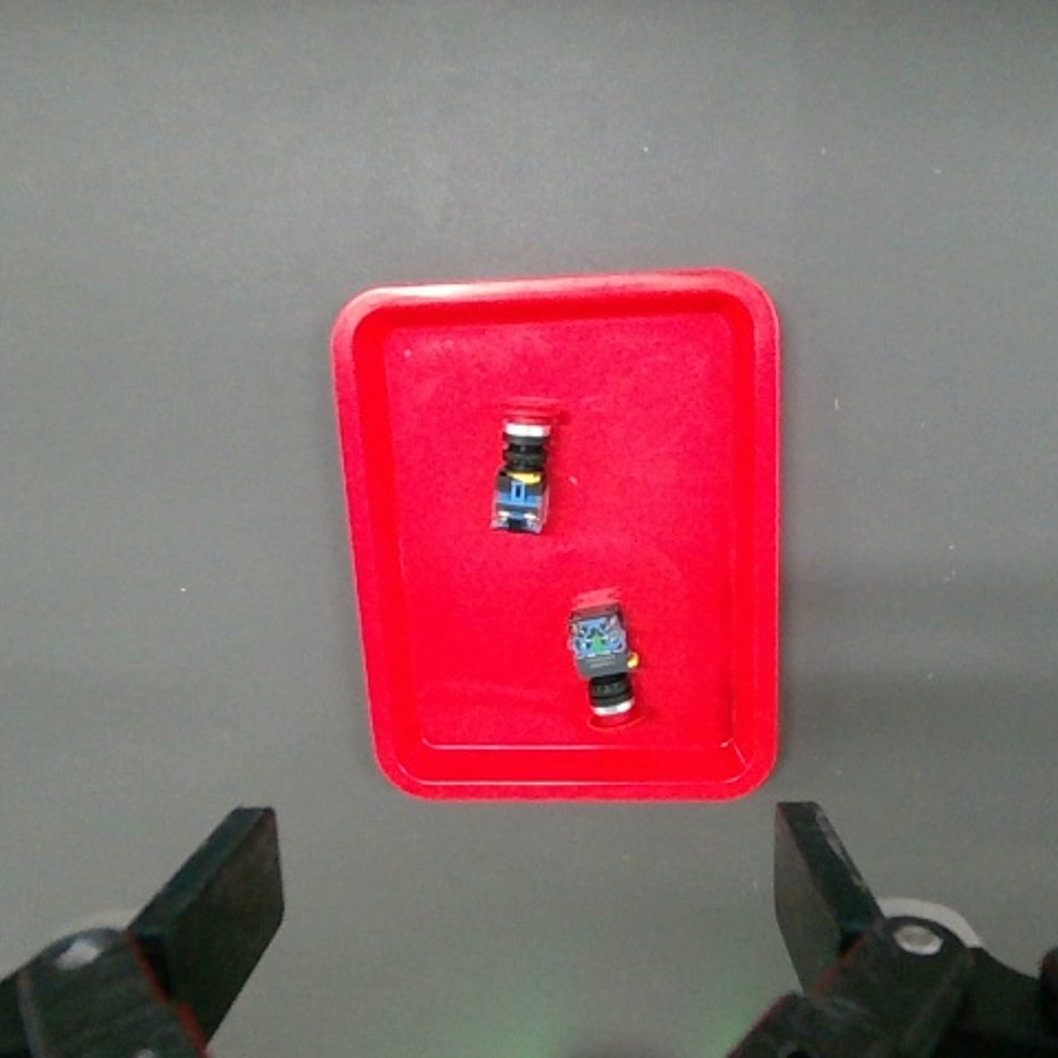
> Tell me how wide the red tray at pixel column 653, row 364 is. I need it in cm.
26.7 cm
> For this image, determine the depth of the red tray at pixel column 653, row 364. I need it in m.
0.529 m
